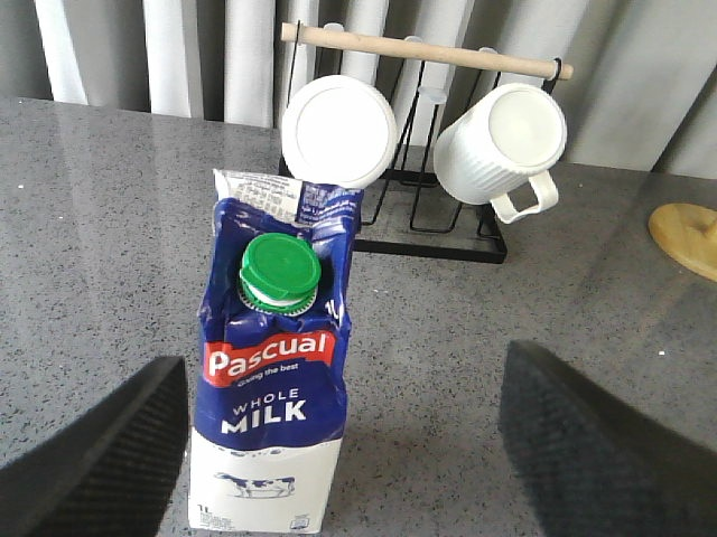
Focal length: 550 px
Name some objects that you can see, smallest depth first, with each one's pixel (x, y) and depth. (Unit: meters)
- white mug: [511, 138]; 0.426 m
- black wire dish rack: [406, 212]; 0.566 m
- round wooden board: [687, 233]; 0.624 m

